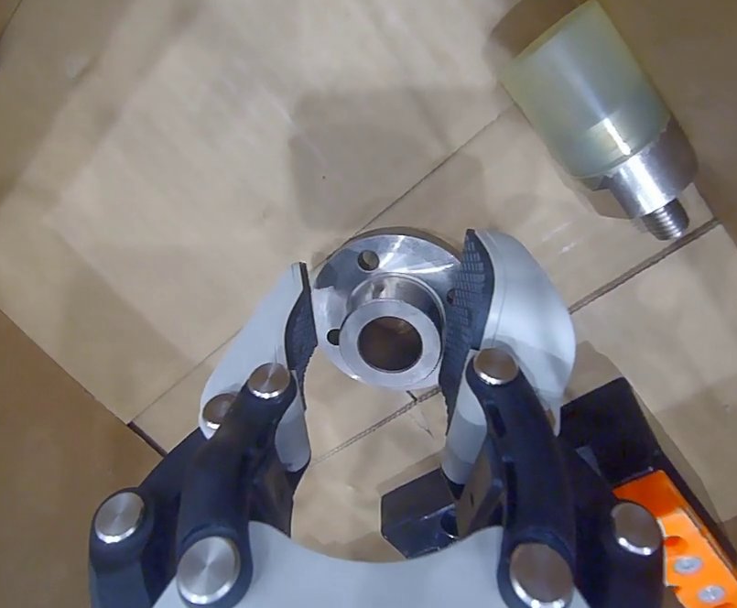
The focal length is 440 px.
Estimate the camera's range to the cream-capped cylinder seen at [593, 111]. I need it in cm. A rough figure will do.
Approx. 9 cm
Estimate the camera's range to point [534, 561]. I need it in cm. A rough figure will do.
Approx. 7 cm
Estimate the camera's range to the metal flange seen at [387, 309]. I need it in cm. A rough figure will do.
Approx. 11 cm
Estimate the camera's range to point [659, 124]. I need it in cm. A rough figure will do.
Approx. 9 cm
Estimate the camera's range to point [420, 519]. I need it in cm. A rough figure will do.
Approx. 17 cm
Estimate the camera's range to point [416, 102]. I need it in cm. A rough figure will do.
Approx. 12 cm
